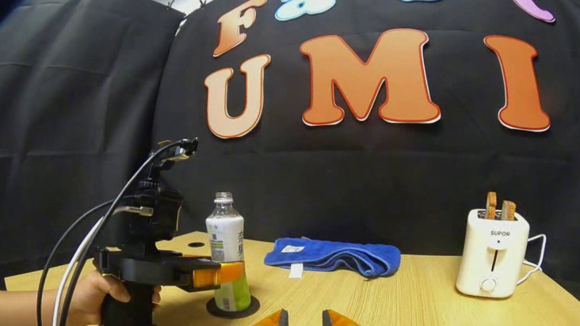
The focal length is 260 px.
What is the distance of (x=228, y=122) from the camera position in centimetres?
81.7

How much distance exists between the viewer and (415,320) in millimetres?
262

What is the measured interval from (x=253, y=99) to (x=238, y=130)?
0.122 meters

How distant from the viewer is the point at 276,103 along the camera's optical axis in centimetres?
72.3

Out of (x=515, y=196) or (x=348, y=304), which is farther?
(x=515, y=196)

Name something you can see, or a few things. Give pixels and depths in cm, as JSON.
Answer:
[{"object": "cream toaster", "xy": [490, 252], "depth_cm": 27.3}, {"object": "folded blue cloth", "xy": [333, 256], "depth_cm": 51.3}]

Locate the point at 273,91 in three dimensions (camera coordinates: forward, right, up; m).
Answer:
(0.729, -0.049, 0.244)

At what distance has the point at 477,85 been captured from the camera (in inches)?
17.08

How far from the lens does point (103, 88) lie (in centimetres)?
80.6

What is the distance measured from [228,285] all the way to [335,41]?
0.709 m

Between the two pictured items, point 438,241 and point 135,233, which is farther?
point 438,241

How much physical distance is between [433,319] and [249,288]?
13.11 inches

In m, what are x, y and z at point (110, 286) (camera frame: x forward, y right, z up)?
(0.185, -0.193, -0.136)

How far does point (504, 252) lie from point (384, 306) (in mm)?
219

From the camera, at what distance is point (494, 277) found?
25.9cm

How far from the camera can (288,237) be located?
0.706 meters

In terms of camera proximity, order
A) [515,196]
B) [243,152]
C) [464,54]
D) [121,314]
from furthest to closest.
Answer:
[243,152] > [464,54] > [515,196] > [121,314]

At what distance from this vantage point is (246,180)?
2.549ft
